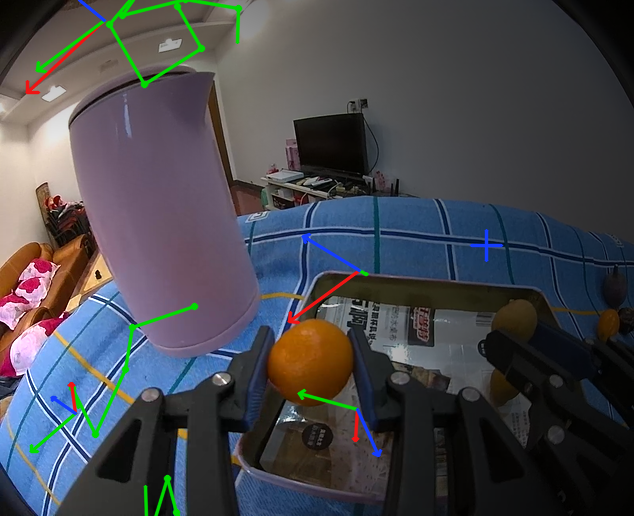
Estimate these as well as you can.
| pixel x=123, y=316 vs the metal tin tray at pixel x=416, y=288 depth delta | 38 mm. |
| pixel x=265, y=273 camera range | 279 mm. |
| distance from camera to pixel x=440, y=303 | 183 mm. |
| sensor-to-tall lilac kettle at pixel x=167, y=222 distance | 141 mm. |
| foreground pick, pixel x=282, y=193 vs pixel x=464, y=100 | Pixel x=464, y=100. |
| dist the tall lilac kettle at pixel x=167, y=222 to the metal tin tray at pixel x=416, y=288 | 191 mm. |
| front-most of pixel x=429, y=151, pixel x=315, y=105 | Pixel x=429, y=151. |
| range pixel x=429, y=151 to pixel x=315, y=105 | 1125 mm. |
